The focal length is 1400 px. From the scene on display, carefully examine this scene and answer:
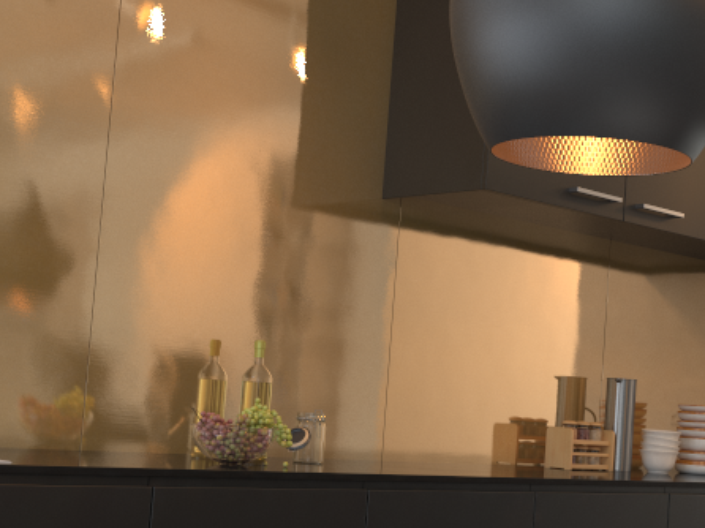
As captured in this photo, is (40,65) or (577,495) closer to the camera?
(40,65)

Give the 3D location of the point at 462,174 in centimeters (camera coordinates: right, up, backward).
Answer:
(34, 27, -426)

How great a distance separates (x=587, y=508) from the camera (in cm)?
409

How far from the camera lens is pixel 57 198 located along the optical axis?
382 cm

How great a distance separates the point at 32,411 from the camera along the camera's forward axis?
148 inches

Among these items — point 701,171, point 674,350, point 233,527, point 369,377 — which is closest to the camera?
point 233,527

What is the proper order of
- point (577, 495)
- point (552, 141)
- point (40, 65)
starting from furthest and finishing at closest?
point (577, 495)
point (40, 65)
point (552, 141)

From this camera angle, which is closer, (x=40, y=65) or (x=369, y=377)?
(x=40, y=65)

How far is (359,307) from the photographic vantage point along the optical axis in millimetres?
4467

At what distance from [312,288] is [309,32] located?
0.79m

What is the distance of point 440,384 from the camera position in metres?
4.68

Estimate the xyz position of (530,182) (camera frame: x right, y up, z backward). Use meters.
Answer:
(0.55, 0.25, -4.30)

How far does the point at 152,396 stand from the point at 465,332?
1233 millimetres

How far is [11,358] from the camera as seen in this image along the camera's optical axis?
3.72 m

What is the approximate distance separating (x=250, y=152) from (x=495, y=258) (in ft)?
3.53

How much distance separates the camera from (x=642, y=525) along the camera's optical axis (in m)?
4.25

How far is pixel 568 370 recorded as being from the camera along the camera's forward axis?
5099 millimetres

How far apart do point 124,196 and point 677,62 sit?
2.45 metres

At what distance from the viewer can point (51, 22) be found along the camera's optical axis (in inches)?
151

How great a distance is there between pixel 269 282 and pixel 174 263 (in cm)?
33

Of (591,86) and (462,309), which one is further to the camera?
(462,309)

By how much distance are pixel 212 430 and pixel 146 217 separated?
0.77 meters

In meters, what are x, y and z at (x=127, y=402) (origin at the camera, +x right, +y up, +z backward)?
(-0.62, -0.38, -3.93)
